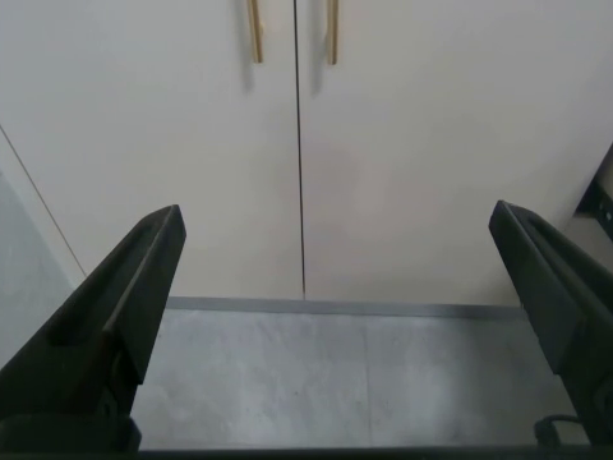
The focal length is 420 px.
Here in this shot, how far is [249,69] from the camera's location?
0.417 meters

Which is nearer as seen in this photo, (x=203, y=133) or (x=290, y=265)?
(x=203, y=133)

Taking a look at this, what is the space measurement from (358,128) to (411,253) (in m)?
0.202

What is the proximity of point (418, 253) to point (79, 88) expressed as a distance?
1.470 feet

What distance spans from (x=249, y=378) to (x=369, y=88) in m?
0.516

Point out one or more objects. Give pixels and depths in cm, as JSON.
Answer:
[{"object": "cupboard doors", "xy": [298, 141], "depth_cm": 46.6}]

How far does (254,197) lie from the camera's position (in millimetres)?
517

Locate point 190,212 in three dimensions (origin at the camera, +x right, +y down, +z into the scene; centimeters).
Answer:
(-14.8, -2.2, 53.6)

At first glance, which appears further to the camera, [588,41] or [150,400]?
[150,400]

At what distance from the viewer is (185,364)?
0.727m

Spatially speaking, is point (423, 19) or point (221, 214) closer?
point (423, 19)

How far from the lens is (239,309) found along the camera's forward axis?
31.27 inches

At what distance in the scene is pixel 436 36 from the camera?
0.389 m

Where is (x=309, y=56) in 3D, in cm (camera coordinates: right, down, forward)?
(0.3, -16.8, 40.6)

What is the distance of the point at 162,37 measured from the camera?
40.2 cm

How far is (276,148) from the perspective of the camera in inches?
18.59

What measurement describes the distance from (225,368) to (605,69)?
669 mm

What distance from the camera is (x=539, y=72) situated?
1.330ft
